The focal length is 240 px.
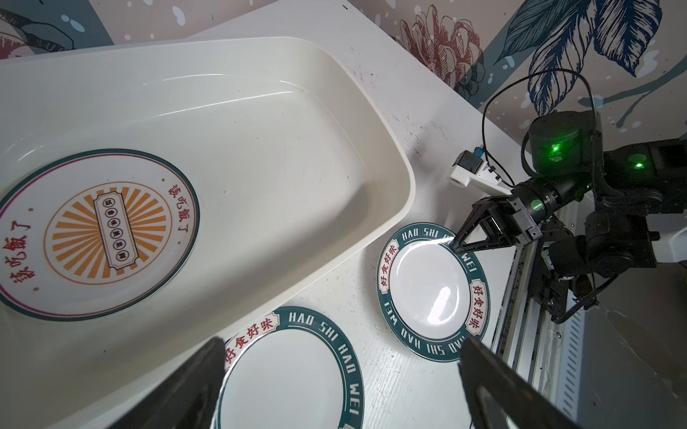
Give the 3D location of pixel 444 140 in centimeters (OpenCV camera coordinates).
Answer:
(22.3, -14.0, 52.6)

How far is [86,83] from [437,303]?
1.733ft

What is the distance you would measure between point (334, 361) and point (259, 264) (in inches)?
5.77

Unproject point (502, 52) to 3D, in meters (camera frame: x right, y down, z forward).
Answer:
(0.375, -0.341, 0.562)

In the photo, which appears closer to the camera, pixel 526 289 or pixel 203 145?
pixel 203 145

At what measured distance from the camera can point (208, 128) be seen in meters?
0.365

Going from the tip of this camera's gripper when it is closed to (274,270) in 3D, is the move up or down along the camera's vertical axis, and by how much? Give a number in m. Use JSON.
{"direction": "down", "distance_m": 0.025}

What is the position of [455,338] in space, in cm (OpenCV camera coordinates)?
(16.4, 17.4, 34.9)

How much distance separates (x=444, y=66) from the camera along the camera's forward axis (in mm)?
656

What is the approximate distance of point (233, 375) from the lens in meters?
0.262

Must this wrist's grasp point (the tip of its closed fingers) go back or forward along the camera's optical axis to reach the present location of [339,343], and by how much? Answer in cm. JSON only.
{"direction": "forward", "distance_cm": 20.5}

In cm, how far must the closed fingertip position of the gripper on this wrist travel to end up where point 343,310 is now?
24.6

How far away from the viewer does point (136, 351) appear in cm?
24.9

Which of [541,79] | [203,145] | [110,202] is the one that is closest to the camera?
[110,202]

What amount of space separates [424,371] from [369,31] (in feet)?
2.230

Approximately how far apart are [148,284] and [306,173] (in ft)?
0.774

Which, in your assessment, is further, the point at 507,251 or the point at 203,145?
the point at 507,251

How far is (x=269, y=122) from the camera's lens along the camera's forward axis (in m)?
0.401

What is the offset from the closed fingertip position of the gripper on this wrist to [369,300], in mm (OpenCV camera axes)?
(40, 70, 248)

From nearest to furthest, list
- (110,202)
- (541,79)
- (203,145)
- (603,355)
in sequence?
(110,202) → (203,145) → (603,355) → (541,79)

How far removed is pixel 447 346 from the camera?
33.9 centimetres

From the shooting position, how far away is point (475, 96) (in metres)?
0.656

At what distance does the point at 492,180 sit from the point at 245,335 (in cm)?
39.5

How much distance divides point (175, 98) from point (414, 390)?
499 mm

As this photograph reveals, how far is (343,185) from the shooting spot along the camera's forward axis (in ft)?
1.309

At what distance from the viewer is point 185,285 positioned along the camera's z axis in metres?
0.284

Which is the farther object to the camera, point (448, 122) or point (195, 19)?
point (448, 122)
